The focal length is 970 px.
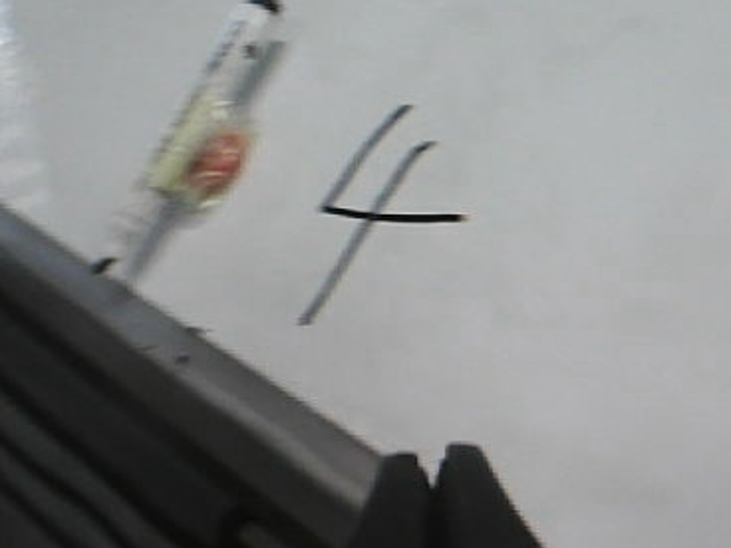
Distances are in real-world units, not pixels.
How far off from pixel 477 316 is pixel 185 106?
0.169m

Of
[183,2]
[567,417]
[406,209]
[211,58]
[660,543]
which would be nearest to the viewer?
[660,543]

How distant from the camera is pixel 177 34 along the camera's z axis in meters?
0.469

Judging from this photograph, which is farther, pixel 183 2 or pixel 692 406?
pixel 183 2

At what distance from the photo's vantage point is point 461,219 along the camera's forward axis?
1.094 ft

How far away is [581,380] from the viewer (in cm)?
28.6

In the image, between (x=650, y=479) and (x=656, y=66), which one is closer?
(x=650, y=479)

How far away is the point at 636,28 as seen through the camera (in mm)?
321

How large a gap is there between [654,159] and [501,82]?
0.071 m

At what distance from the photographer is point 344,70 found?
395 mm

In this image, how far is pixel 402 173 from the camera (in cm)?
35.8

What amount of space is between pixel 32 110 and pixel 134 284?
0.152 metres

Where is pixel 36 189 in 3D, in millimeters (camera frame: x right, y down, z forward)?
(-158, -41, 486)

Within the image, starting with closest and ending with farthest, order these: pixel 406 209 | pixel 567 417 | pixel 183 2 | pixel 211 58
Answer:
1. pixel 567 417
2. pixel 406 209
3. pixel 211 58
4. pixel 183 2

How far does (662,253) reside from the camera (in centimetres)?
28.7

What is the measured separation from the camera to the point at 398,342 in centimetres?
33.0

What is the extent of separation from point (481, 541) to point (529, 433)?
0.205m

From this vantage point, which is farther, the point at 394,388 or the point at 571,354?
the point at 394,388

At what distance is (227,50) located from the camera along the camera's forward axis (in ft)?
1.324

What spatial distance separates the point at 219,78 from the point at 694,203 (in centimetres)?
20.5

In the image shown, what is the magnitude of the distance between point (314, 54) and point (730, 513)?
0.251 meters

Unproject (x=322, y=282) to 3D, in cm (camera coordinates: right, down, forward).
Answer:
(-1.6, 0.3, 35.9)

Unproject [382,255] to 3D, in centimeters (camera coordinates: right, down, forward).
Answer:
(0.6, -0.7, 34.8)
